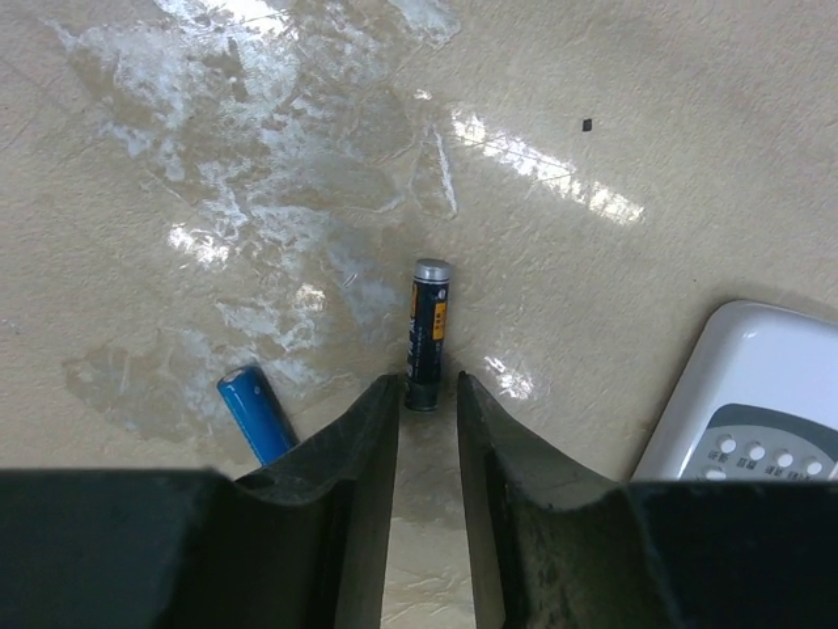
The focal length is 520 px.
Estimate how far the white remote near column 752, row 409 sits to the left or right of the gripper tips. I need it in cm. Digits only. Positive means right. 9.2
